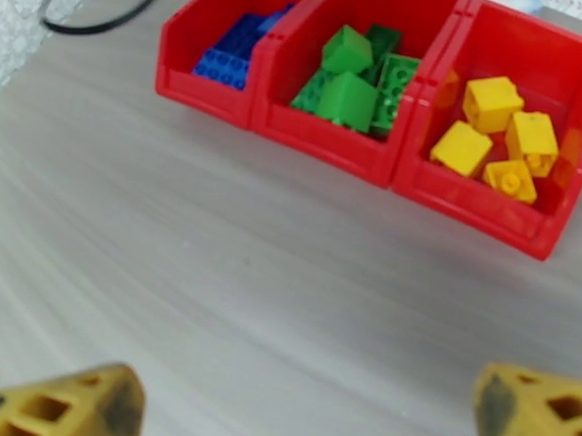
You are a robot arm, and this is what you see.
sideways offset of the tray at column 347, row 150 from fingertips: 22mm to the right
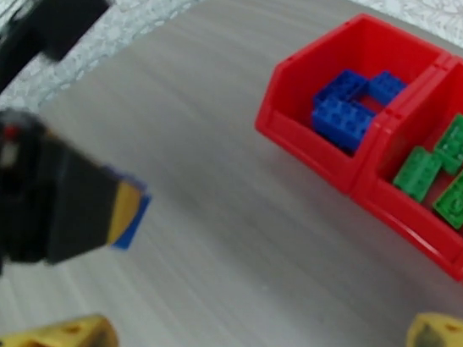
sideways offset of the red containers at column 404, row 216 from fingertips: 105mm to the right
